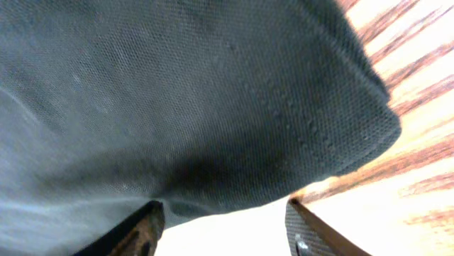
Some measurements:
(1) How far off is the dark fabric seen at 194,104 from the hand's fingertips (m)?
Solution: About 0.049 meters straight-line.
